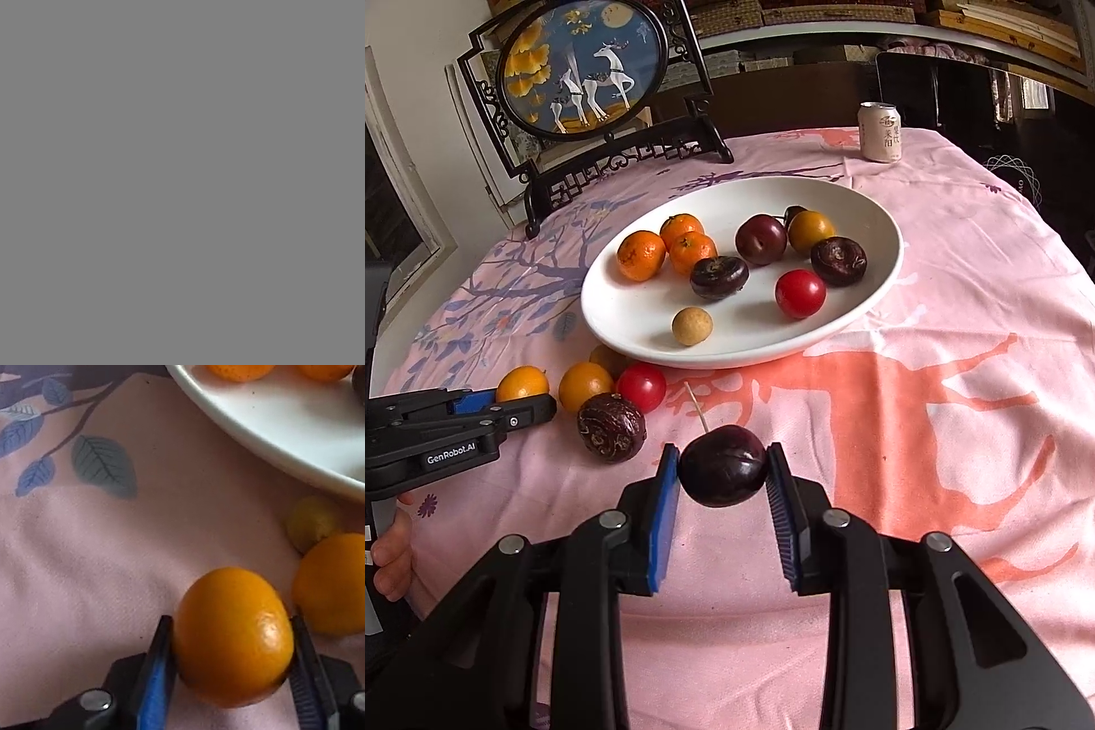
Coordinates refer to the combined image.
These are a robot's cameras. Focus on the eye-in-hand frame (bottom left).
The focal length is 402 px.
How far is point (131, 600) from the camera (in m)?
0.140
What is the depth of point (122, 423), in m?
0.187
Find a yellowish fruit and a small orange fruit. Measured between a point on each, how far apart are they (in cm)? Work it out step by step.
Yellowish fruit: pixel (313, 523), depth ≈ 14.6 cm
Small orange fruit: pixel (232, 637), depth ≈ 9.5 cm
Offset across the image ≈ 4.1 cm
Depth offset = 14.6 - 9.5 = 5.1 cm
Distance = sqrt(offset across the image^2 + depth offset^2) = sqrt(4.1^2 + 5.1^2) = 6.5 cm
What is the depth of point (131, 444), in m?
0.180
